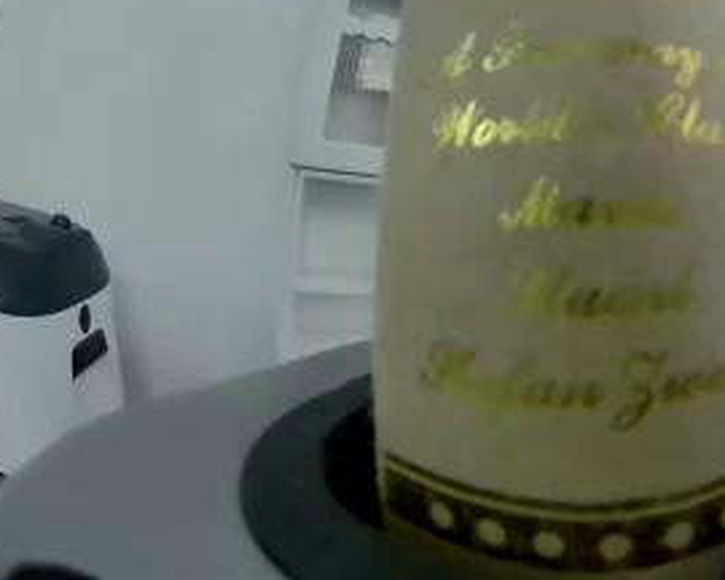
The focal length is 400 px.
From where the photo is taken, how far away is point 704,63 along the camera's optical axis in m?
0.038

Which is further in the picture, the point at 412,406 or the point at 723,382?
the point at 412,406

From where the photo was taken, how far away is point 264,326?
3.944ft

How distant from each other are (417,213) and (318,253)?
112.8 centimetres

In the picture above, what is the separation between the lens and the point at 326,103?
86.5 centimetres

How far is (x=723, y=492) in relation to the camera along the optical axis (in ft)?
0.153

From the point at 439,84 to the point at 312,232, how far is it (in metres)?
1.124

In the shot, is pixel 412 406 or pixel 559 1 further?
pixel 412 406

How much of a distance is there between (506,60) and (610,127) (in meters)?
0.019

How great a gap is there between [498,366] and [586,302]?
15 millimetres

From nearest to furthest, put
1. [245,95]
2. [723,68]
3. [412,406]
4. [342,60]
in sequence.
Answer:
[723,68], [412,406], [342,60], [245,95]

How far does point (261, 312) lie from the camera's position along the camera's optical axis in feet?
3.918

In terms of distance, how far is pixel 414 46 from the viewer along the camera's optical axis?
0.065 m

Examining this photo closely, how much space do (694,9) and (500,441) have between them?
7.4 centimetres

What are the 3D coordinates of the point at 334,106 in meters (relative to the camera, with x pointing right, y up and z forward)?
(-0.083, 0.385, 0.873)

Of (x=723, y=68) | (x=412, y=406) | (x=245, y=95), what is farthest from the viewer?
(x=245, y=95)

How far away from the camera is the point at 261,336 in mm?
1209

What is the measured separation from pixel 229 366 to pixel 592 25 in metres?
1.269

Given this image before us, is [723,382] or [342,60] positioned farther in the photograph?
[342,60]

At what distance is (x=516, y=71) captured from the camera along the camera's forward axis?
4.9 centimetres

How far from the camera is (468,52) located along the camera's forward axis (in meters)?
0.054

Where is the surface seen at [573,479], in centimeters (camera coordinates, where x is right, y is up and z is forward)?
(2.6, -2.8, 5.3)

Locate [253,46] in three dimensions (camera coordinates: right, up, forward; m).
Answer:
(-0.337, 0.599, 1.028)
